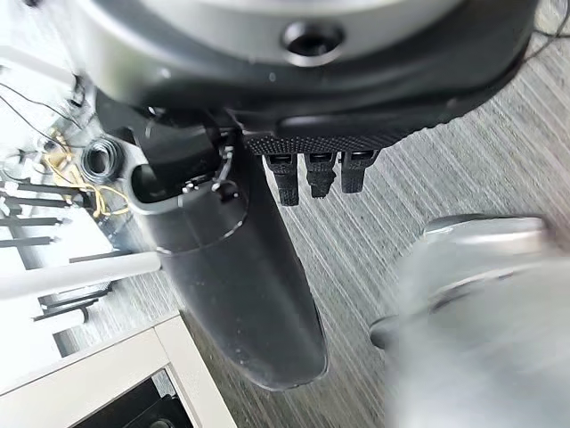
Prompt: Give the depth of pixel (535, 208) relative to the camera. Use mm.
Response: That's 511 millimeters.

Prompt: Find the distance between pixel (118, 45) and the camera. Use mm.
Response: It's roughly 42 millimeters from the lens.

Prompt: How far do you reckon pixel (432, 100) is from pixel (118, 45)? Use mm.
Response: About 55 millimeters apart.

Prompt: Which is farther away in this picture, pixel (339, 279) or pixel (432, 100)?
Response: Pixel (339, 279), by depth.

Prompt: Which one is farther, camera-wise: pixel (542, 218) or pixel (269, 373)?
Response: The farther one is pixel (542, 218).

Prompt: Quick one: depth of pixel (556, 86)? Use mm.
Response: Estimated at 498 millimeters.

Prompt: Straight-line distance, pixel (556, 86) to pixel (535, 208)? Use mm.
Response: About 236 millimeters, straight-line.

